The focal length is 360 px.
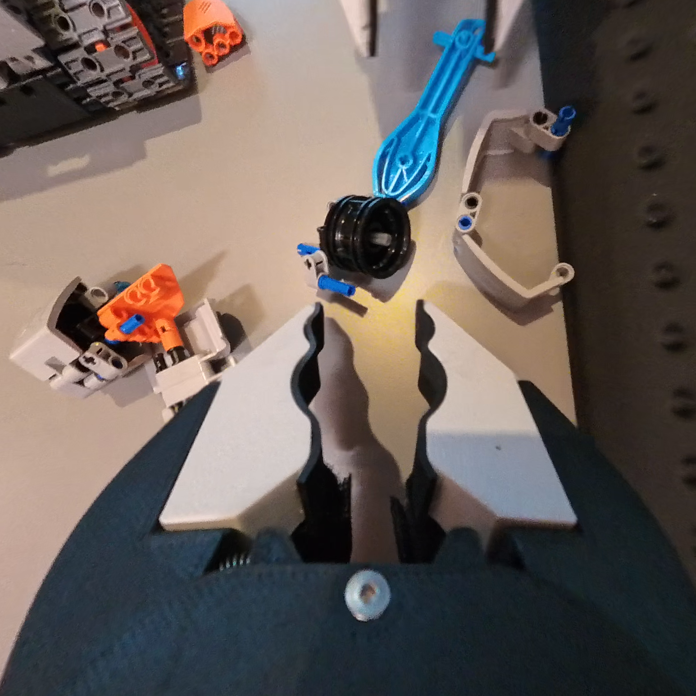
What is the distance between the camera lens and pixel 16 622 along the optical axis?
0.183 meters

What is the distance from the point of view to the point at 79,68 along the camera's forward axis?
6.41 inches

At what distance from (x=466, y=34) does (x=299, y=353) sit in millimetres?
151

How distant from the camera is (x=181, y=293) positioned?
166 millimetres

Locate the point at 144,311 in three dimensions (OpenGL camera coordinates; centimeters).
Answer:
(-8.8, 1.6, -16.5)

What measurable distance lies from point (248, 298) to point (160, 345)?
48mm

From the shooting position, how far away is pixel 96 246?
19.5 cm

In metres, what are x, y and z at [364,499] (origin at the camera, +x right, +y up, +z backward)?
(0.008, -0.063, -0.153)

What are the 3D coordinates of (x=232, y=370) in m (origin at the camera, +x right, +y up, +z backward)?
(-0.030, -0.006, -0.099)

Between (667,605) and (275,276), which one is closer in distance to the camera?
(667,605)

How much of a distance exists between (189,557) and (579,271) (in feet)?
0.483

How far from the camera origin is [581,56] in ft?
0.431

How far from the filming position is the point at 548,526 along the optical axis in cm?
6.0

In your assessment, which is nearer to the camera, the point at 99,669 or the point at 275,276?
the point at 99,669

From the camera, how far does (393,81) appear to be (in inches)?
6.61

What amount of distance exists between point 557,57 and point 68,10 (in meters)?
0.197

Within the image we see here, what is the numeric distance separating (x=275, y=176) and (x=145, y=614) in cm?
17.3

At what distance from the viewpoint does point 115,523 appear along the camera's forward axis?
0.065m

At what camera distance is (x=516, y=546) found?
0.057 meters

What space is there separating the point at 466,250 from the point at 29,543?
0.242m

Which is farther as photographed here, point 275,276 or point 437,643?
point 275,276
